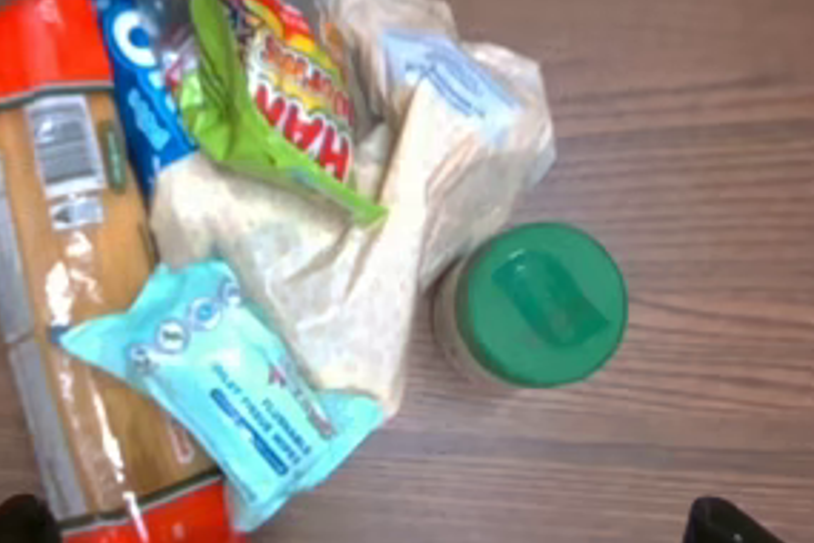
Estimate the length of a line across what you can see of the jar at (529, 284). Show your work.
Physical span ≈ 6.3 cm
Opposite edges: (529, 227), (529, 387)
Span in pixels = 387 - 227 = 160 px
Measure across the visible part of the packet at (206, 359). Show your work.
Physical span ≈ 11.2 cm
Opposite edges: (144, 294), (321, 481)
Span in pixels = √((321 - 144)² + (481 - 294)²) = 257 px
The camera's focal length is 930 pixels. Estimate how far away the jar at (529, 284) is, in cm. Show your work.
Depth = focal length · physical span / span in pixels = 930 · 6.3 / 160 = 36.6 cm
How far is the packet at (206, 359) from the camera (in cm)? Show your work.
Depth = focal length · physical span / span in pixels = 930 · 11.2 / 257 = 40.5 cm
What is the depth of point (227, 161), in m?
0.388
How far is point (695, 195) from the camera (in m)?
0.469
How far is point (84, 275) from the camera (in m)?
0.391
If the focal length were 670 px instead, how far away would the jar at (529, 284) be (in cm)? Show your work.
Depth = focal length · physical span / span in pixels = 670 · 6.3 / 160 = 26.4 cm
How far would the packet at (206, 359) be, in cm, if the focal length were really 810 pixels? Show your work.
Depth = focal length · physical span / span in pixels = 810 · 11.2 / 257 = 35.3 cm
